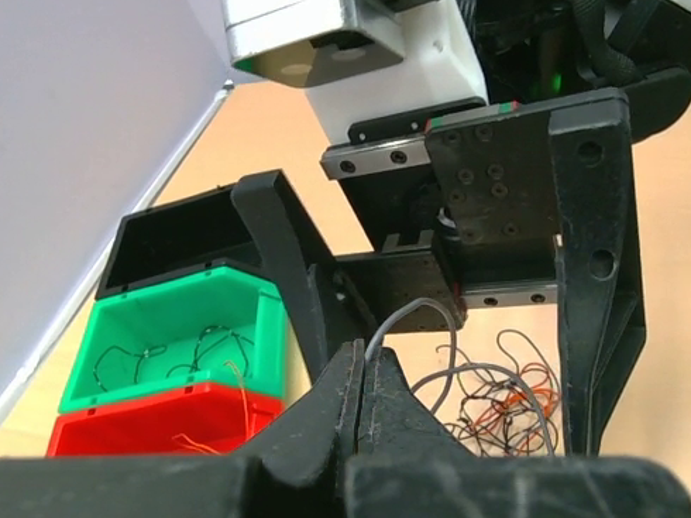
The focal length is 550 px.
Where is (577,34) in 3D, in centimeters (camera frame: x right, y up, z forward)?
(10.0, 9.6, 23.4)

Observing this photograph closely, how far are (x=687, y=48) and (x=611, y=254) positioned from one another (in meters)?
0.147

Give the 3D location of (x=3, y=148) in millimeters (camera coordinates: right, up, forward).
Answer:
(-366, 117, 629)

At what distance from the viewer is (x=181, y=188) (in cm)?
77.6

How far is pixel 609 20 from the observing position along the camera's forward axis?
246mm

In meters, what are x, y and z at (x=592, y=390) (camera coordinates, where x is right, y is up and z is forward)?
(0.077, -0.041, 0.163)

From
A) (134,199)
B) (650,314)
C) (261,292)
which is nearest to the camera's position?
(650,314)

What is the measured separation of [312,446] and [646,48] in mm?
245

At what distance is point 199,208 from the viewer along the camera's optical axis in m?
0.607

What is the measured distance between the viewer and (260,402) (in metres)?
0.445

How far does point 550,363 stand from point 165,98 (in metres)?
0.667

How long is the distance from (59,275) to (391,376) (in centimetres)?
67.6

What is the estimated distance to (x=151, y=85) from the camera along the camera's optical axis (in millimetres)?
810

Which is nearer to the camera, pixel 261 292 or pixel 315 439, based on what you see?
pixel 315 439

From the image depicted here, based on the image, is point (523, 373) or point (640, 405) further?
point (523, 373)

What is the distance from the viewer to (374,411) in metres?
0.095

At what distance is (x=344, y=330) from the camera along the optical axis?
21.8cm

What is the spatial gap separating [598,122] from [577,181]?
0.057ft

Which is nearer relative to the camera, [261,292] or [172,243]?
[261,292]

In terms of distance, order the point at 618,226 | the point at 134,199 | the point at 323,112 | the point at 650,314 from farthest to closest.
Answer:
the point at 134,199 > the point at 650,314 > the point at 323,112 > the point at 618,226

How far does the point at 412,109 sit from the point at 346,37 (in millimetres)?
45

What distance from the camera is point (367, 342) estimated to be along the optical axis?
0.762 feet

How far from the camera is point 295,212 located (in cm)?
20.5
